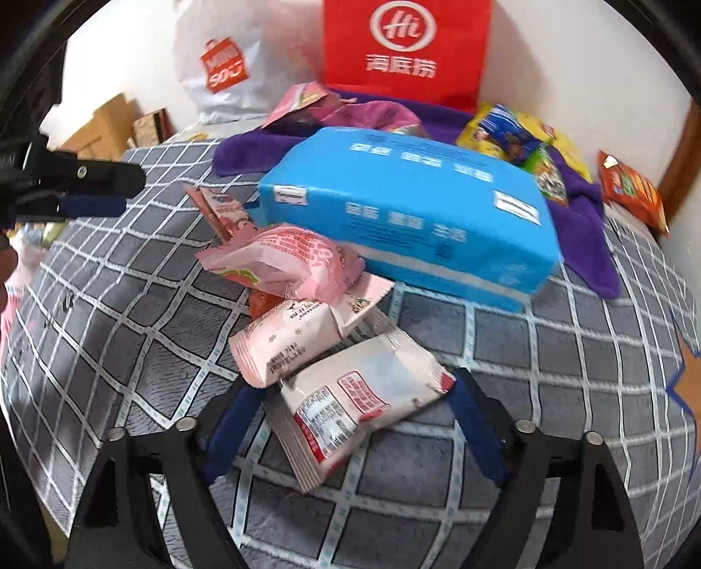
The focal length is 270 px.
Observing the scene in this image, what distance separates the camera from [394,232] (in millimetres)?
124

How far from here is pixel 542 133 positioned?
27.3cm

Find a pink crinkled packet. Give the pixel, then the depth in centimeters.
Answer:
[280, 258], 10.9 centimeters

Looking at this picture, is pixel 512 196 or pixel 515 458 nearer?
pixel 515 458

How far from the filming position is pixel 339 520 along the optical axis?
7.9cm

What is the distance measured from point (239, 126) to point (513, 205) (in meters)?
0.402

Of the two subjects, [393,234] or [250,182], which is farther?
[250,182]

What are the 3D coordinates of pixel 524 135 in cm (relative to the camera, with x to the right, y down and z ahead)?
(16.2, -15.7, 18.8)

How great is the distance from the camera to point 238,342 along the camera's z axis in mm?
104

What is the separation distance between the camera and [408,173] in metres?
0.122

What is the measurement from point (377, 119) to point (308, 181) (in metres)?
0.118

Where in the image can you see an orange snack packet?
(631,192)

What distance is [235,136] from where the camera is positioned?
215 millimetres

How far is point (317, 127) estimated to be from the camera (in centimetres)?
19.2

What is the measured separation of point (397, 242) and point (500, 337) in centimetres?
7.8

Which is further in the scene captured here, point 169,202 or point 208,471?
point 169,202

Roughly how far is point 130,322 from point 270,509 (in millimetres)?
139

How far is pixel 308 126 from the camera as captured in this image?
0.664 ft

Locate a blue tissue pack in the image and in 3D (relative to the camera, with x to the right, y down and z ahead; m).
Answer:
(407, 215), at (0.022, -0.036, 0.113)

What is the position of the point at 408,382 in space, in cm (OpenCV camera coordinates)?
(2.1, 3.4, 10.4)
